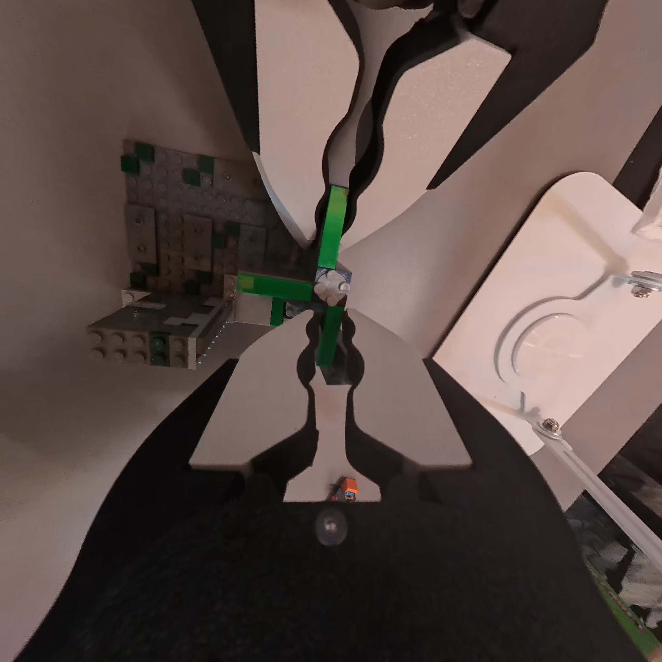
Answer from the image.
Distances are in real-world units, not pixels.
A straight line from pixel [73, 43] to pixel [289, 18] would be 155mm long.
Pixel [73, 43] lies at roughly 138mm from the camera.
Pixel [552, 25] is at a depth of 65mm.
